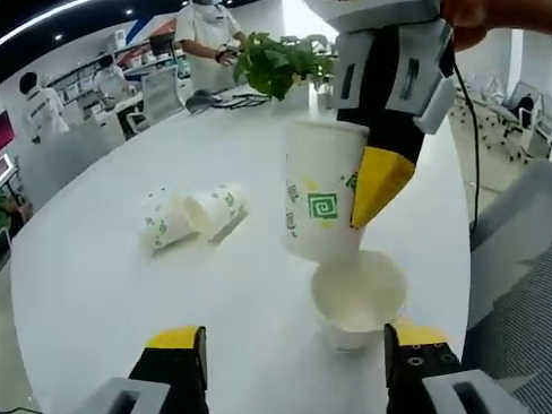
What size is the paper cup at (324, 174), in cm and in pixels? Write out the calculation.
Actual size: about 8.5 cm
Edge pixels: (321, 262), (327, 121)
Size in pixels = sqrt((327 - 321)^2 + (262 - 121)^2) = 141 px
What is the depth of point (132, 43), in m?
3.23
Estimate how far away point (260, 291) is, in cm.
28.7
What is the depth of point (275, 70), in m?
0.68
